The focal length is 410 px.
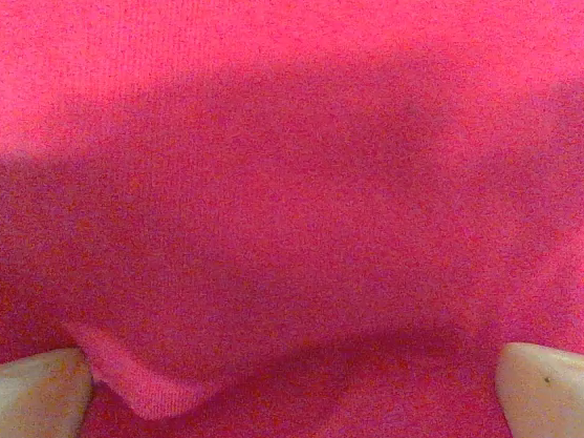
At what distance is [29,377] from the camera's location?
76mm

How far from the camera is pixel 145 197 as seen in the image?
3.26 inches

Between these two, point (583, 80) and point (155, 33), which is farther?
point (583, 80)

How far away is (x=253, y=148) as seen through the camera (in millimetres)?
85

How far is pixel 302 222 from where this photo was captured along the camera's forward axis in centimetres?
9.1

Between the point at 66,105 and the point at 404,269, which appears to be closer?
the point at 66,105

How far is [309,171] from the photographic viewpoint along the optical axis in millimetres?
89

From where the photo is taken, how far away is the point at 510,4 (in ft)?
0.302

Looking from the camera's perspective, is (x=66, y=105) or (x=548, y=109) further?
(x=548, y=109)

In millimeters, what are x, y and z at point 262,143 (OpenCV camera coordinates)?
(-6, -16, 85)

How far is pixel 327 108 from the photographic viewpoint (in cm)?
8.6

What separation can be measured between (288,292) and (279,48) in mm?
54

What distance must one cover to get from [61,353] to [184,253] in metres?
0.033

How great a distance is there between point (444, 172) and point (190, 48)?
62 mm

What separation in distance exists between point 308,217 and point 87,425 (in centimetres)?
7.2

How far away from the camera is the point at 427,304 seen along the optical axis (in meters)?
0.106

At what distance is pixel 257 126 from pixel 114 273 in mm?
44

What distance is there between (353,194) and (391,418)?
0.058 m

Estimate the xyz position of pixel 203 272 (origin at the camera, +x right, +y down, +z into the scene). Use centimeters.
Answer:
(-2.0, 1.2, 9.2)

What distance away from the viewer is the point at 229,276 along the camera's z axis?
0.307ft

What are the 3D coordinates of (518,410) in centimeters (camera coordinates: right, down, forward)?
(4.9, 4.1, 8.9)
